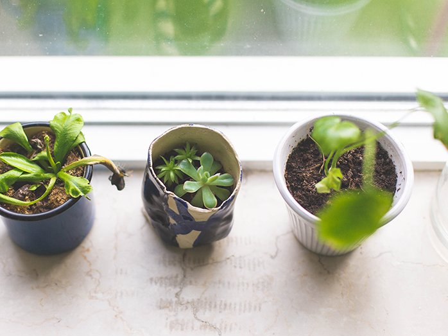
Compute the depth of the plant pot at 310,220 in camera coordinates.
22.2 inches.
From where this photo was taken, how far away is the spot at 176,13?
23.4 inches.
Say the depth of the spot at 221,208.
22.2 inches.
please estimate depth for the spot at 389,132
23.0 inches.
